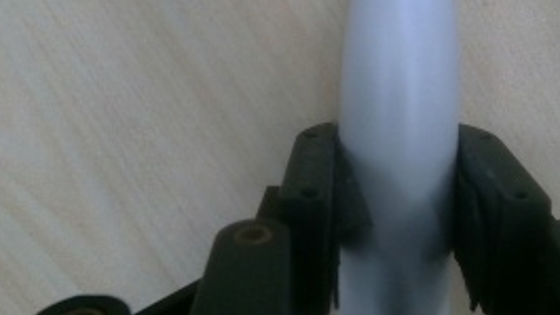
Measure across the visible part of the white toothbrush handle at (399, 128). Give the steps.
Real span ≈ 2.2 cm
Opposite edges: (339, 128), (457, 129)
Apparent span = sqrt((457 - 339)^2 + (129 - 128)^2) = 118 px
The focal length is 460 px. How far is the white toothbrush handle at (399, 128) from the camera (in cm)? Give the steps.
Depth = focal length * real span / apparent span = 460 * 2.2 / 118 = 8.6 cm
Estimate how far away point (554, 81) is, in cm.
11.1
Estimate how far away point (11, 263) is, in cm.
12.2
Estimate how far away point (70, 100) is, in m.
0.114
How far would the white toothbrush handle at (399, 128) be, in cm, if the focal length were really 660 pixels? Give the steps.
Depth = focal length * real span / apparent span = 660 * 2.2 / 118 = 12.3 cm
